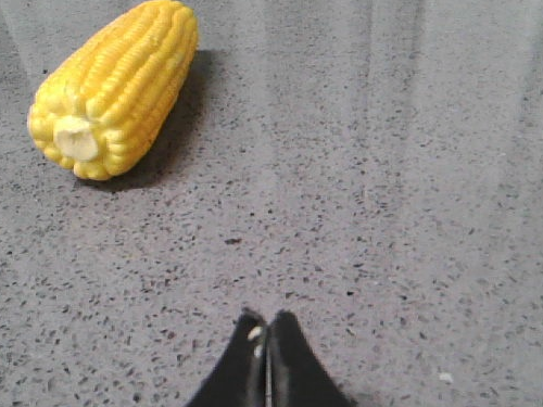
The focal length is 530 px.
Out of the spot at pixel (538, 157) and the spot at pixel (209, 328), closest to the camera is the spot at pixel (209, 328).
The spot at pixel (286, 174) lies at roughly 24 centimetres from the camera.
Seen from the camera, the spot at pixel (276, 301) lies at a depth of 18 centimetres.
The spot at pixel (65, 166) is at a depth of 23 centimetres.
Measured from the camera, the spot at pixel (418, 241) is 20 centimetres away.
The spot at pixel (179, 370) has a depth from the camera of 16 centimetres.
